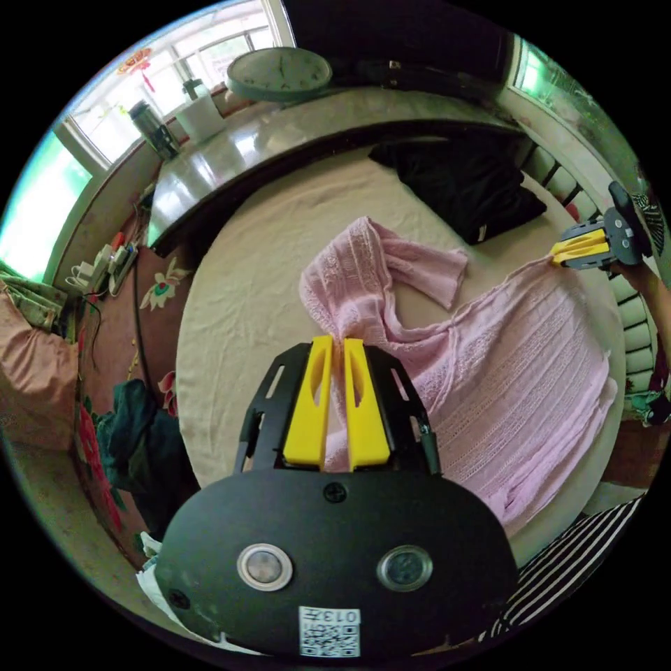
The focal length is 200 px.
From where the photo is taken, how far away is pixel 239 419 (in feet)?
0.691

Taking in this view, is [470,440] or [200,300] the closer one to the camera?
[470,440]

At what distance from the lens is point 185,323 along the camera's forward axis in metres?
0.241

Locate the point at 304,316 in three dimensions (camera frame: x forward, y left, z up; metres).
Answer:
(0.226, 0.041, 0.026)

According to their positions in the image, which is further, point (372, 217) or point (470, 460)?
point (372, 217)

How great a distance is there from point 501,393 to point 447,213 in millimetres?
248

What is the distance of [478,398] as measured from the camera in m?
0.193

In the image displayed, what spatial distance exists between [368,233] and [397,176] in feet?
0.610

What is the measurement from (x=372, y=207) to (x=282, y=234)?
0.450 feet

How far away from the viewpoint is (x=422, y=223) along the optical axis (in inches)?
9.43

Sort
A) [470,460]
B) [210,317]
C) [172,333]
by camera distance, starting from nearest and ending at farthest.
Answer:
[470,460]
[210,317]
[172,333]

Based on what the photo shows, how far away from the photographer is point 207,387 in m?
0.221

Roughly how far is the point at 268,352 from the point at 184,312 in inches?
6.55

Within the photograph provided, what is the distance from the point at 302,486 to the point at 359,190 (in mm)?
351

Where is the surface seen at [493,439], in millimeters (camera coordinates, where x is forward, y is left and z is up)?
(179, -190, -124)

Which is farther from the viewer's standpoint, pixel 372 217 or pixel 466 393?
pixel 372 217

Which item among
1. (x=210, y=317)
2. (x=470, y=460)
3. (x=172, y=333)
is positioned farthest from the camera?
(x=172, y=333)

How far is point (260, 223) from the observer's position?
0.259 metres

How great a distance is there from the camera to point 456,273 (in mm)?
217

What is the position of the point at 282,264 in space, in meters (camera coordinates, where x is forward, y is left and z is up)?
(0.242, 0.075, 0.098)

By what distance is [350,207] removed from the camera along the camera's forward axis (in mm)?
252

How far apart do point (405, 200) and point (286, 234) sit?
0.189 metres

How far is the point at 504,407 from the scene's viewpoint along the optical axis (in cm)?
18.6
